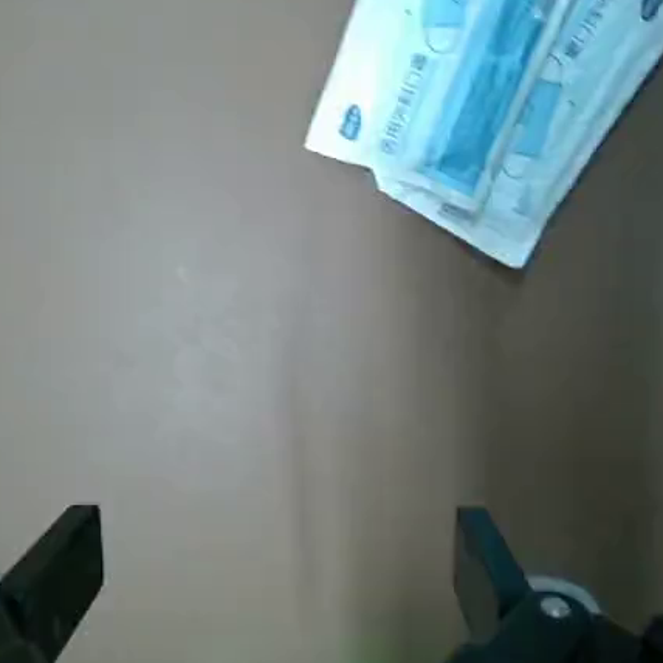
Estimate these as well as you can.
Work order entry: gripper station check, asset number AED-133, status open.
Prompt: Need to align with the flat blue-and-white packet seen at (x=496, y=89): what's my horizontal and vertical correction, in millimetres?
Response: right by 139; up by 186

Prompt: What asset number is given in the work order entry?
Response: AED-133

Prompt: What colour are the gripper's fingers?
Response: The gripper's fingers are black.

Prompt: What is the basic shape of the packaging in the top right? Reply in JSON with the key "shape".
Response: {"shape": "rectangular"}

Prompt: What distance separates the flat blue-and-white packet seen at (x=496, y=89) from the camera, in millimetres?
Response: 446

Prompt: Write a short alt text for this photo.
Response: Packaged face masks lie on a plain surface in front of an open robot gripper.

